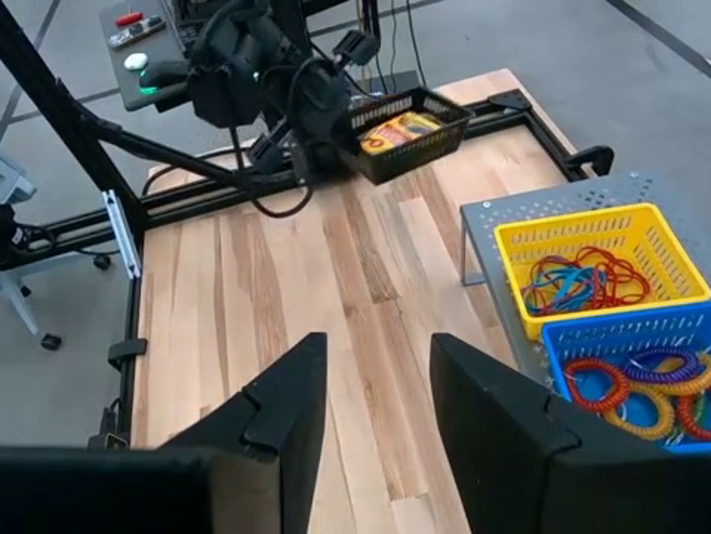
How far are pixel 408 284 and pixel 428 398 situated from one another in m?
0.18

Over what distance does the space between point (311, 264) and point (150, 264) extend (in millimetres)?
292

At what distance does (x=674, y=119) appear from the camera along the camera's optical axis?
210.5cm

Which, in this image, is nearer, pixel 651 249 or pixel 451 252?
pixel 651 249

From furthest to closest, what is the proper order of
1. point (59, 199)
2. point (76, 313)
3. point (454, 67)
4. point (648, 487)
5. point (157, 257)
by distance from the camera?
point (454, 67) → point (59, 199) → point (76, 313) → point (157, 257) → point (648, 487)

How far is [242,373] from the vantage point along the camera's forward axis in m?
0.67

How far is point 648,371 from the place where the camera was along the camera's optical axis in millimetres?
413

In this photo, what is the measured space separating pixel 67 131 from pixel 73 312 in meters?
1.48

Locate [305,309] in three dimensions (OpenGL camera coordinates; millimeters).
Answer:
(-75, -63, -719)

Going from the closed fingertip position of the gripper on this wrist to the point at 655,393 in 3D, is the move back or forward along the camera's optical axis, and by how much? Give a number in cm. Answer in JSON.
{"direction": "forward", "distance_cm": 29.2}

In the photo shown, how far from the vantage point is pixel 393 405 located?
607 mm

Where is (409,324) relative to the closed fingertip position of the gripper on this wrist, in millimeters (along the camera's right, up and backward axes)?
(69, -60, -567)

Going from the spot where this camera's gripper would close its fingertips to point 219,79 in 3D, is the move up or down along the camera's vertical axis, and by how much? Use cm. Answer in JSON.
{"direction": "up", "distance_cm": 17.9}

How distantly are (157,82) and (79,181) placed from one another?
5.643 feet

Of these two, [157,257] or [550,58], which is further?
[550,58]

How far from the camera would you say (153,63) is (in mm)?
1120

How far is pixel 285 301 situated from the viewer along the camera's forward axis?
73.2cm

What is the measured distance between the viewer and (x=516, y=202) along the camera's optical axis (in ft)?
1.88

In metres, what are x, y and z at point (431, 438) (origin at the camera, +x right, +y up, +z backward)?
(0.090, -0.204, -0.576)

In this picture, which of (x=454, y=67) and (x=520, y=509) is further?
(x=454, y=67)

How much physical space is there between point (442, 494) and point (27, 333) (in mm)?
1965

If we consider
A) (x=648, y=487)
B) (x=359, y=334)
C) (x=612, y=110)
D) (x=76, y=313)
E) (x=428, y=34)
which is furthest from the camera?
(x=428, y=34)

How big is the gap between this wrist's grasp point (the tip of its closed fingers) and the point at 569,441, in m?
0.05

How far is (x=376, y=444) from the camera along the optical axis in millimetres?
581

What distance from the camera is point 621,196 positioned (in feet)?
1.81

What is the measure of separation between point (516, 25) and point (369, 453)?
2874 mm

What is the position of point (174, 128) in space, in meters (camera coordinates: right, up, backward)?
(-0.953, 0.726, -2.486)
